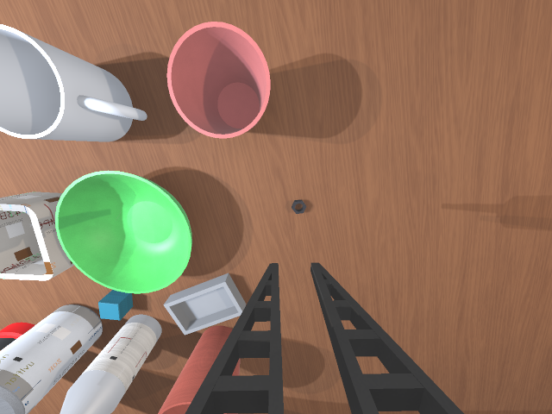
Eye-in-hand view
camera proximity the bottle located at (113, 368) vs the mug located at (40, 94) - The mug
camera proximity the nut located at (298, 210) vs the tray located at (205, 304) - The nut
camera proximity the cup located at (218, 79) vs the block located at (115, 305) - The cup
camera proximity pixel (3, 109) vs pixel (461, 278) - Pixel (3, 109)
sensor-to-bowl located at (123, 231) distance - 0.266 m
dist the nut located at (298, 210) to pixel (461, 278) - 0.260 m
